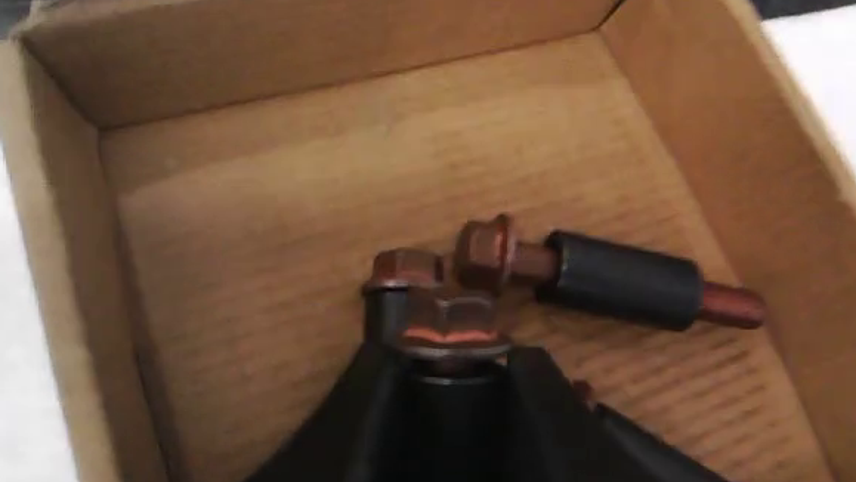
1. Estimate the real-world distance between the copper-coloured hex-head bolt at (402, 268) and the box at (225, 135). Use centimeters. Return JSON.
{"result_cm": 5.4}
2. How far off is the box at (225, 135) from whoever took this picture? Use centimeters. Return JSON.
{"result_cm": 16.9}
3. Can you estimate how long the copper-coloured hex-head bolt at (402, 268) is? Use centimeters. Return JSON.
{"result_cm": 1.5}
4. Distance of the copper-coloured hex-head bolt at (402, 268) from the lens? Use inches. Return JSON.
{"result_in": 5.9}
